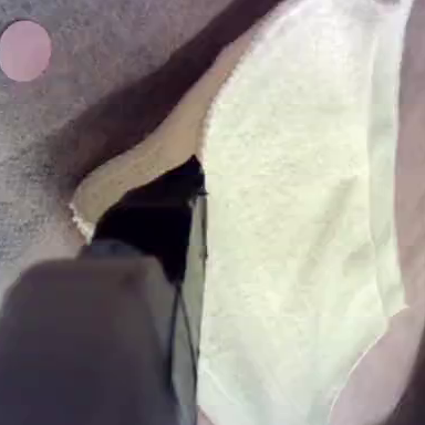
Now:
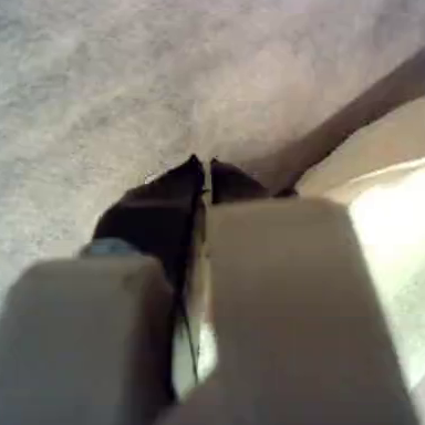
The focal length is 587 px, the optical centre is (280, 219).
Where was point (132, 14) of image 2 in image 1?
out of view
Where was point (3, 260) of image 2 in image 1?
out of view
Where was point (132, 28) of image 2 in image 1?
out of view
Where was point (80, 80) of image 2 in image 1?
out of view
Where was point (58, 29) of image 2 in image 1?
out of view
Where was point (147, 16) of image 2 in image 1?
out of view
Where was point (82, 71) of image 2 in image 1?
out of view
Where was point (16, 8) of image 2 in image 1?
out of view
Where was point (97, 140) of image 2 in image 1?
out of view
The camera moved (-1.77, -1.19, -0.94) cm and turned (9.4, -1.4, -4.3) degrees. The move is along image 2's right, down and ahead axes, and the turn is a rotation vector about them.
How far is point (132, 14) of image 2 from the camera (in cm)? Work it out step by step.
Same point in image 1: out of view, so can't triangulate
Depth by eye ≈ 10.5 cm
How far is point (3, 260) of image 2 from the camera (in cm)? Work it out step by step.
Same point in image 1: out of view, so can't triangulate
Depth by eye ≈ 10.3 cm
